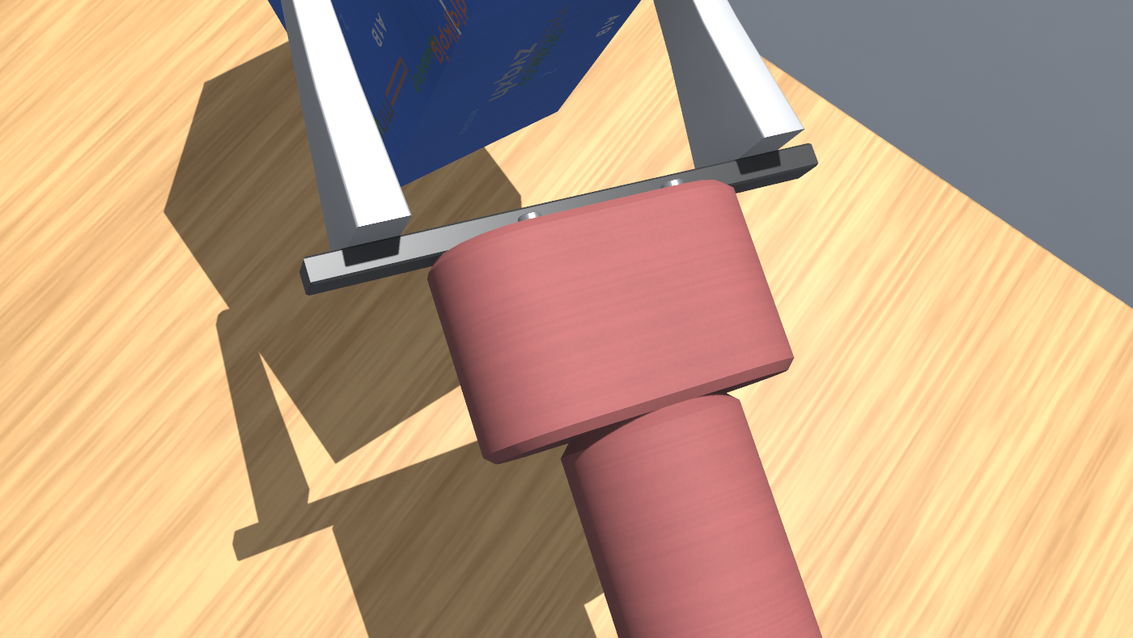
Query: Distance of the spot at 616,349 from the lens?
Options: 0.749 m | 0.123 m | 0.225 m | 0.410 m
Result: 0.225 m
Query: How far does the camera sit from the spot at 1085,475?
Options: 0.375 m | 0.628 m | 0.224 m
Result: 0.375 m
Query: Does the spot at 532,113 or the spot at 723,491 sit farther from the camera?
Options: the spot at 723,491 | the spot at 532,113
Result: the spot at 532,113
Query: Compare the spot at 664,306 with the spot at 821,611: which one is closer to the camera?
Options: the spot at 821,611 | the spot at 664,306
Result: the spot at 664,306
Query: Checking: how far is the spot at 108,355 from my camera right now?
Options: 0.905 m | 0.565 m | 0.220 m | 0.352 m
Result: 0.352 m
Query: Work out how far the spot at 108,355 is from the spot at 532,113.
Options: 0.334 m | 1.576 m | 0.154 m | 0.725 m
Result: 0.154 m
